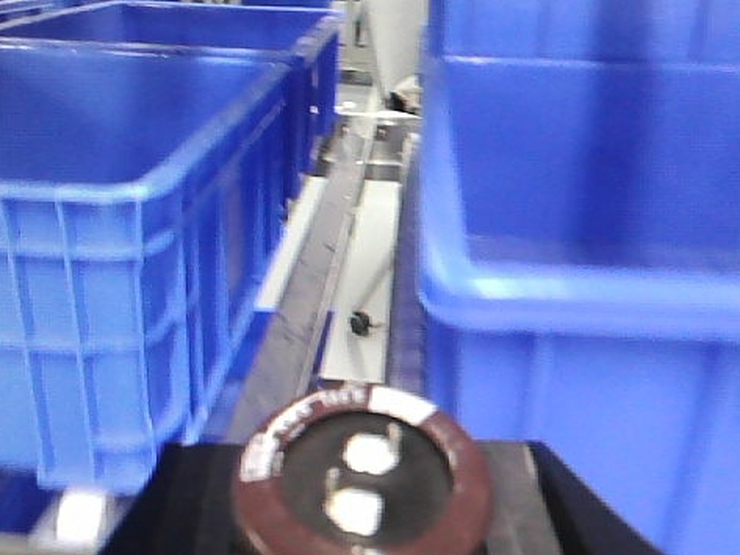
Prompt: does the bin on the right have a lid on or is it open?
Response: open at the top

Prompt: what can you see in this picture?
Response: there are blue plastic bins on both sides, rails and white strips between them, and a round dark thing with a reddish-brown rim at the bottom.

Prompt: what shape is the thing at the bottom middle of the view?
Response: it's round, like a disc with a ring around its edge.

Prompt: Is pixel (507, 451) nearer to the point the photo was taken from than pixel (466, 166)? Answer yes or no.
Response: yes

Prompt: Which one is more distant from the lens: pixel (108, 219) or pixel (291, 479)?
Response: Farther: pixel (108, 219)

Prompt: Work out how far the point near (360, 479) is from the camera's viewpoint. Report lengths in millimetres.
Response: Its depth is about 89 millimetres.

